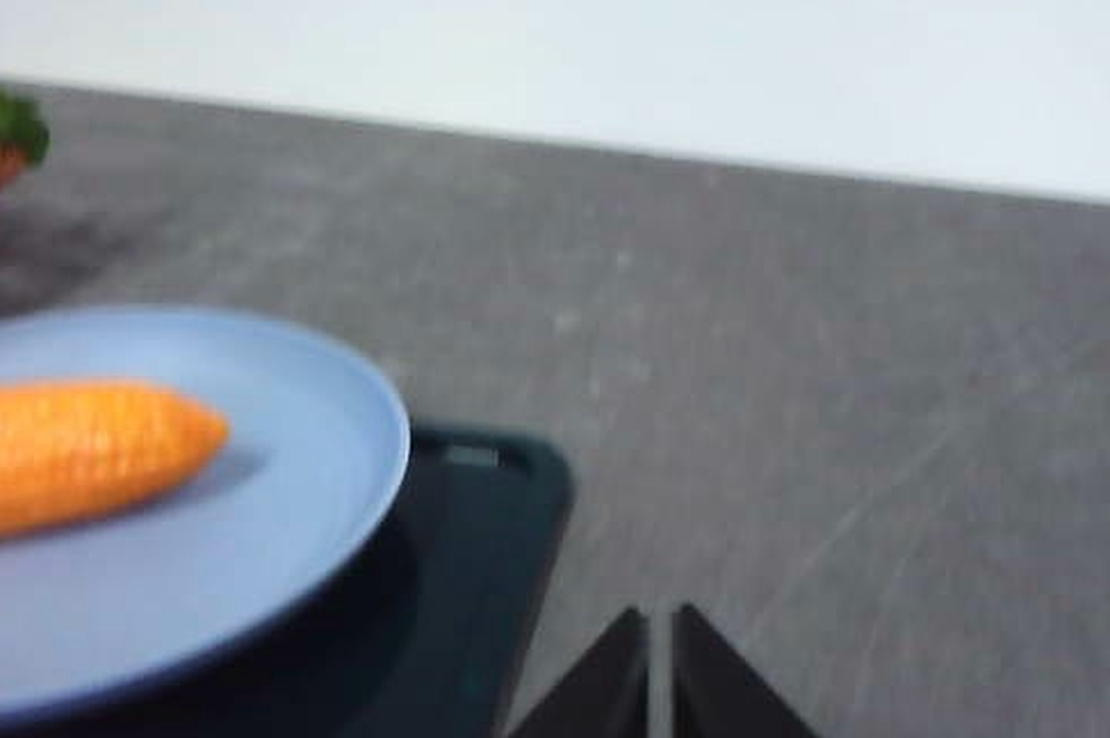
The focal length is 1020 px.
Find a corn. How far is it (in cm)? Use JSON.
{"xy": [51, 458], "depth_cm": 29.5}
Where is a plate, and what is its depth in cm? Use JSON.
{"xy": [297, 509], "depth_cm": 33.1}
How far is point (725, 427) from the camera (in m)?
0.419
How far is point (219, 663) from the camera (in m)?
0.280
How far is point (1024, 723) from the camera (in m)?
0.292
